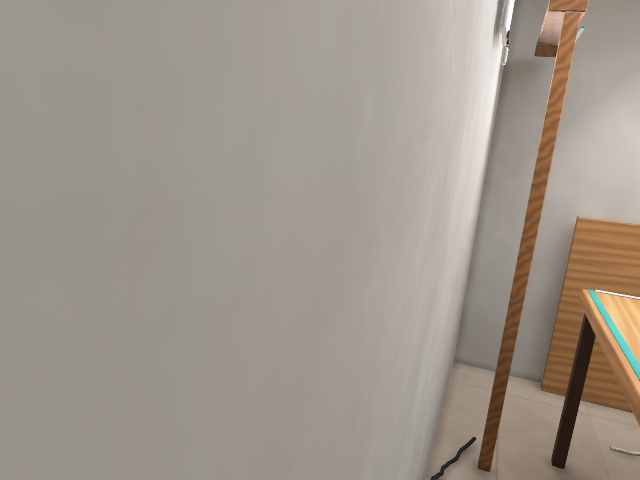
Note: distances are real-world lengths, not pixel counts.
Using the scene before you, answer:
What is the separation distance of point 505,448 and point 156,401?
242.1cm

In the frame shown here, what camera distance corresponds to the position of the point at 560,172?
104.85 inches

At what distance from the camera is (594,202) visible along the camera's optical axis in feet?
8.63

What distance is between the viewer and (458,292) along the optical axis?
2.04m

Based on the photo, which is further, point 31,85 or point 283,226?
point 283,226

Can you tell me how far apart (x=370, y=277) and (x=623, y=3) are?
2.78m

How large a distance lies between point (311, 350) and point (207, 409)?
110 millimetres

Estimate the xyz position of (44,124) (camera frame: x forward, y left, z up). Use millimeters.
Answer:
(96, 53, 22)

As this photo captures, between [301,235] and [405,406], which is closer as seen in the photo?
[301,235]

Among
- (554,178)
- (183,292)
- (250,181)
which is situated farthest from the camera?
(554,178)

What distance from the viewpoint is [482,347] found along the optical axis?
2969 millimetres

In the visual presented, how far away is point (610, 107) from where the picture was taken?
253.3 centimetres

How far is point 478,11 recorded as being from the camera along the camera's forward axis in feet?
2.82

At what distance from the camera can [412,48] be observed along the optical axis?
40.1 cm

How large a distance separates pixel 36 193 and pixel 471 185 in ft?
5.27

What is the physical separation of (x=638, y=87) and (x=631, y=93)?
0.129ft

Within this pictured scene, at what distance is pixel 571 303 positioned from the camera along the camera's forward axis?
8.719 ft

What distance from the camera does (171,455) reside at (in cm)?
15.9

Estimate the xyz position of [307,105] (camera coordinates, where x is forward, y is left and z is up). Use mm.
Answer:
(216, 5, 59)

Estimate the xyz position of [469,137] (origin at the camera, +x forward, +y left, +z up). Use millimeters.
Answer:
(1161, -351, 241)

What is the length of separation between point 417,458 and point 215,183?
1.36 metres

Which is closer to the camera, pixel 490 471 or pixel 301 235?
pixel 301 235

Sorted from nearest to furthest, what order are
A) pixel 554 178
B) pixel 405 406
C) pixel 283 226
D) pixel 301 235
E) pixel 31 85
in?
1. pixel 31 85
2. pixel 283 226
3. pixel 301 235
4. pixel 405 406
5. pixel 554 178
